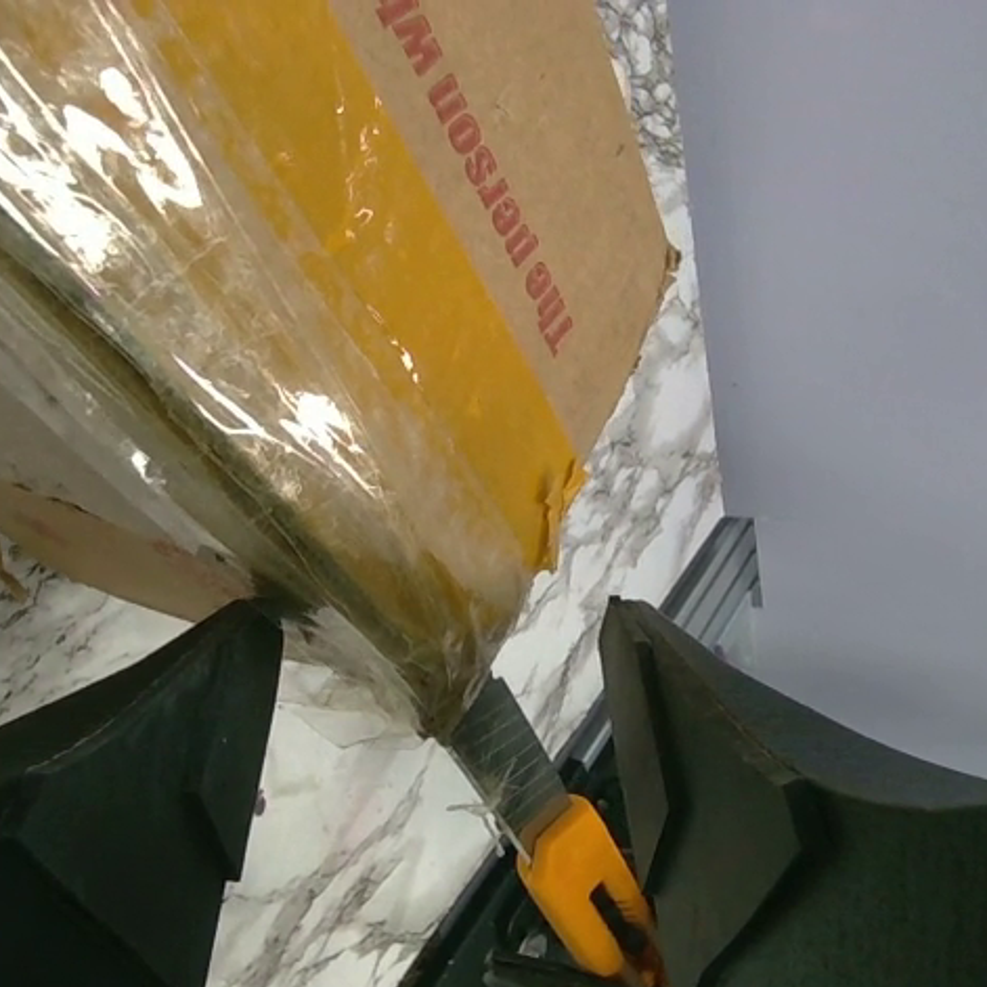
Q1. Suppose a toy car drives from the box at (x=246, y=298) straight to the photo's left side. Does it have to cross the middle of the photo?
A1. No

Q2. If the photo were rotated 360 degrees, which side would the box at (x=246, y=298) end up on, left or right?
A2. Left

